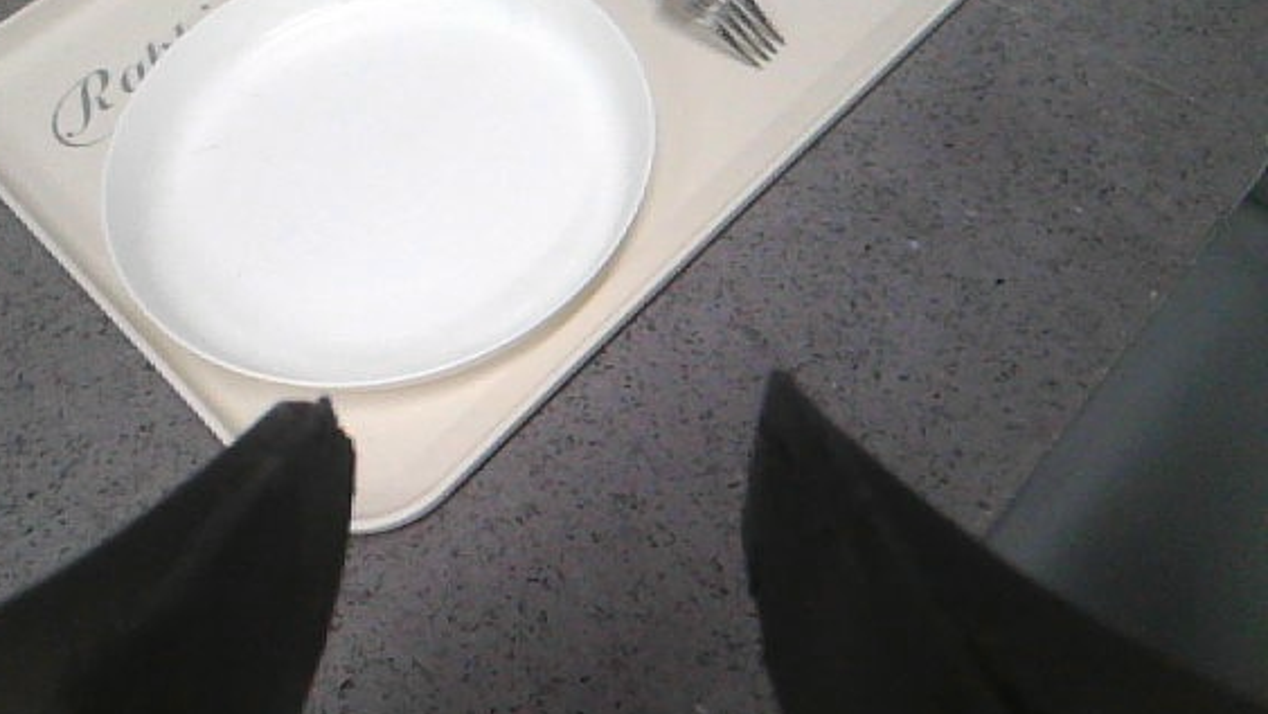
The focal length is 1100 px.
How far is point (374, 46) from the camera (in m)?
0.41
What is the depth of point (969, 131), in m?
0.37
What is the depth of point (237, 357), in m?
0.34
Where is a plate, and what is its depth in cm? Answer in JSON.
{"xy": [379, 165], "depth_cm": 38.0}
